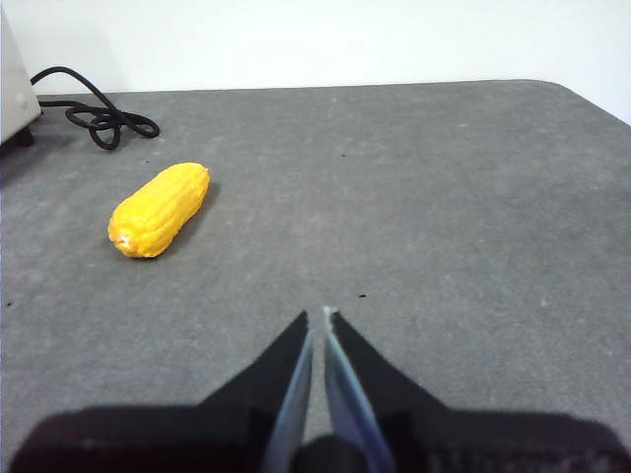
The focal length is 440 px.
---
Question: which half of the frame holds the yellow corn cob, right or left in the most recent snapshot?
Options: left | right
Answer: left

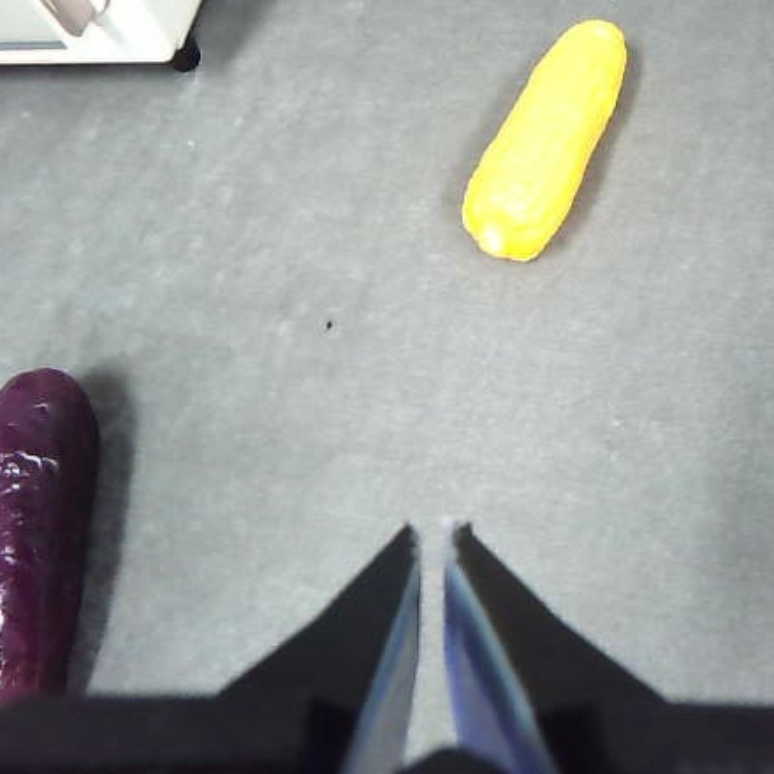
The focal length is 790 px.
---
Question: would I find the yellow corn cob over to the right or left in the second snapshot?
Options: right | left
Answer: right

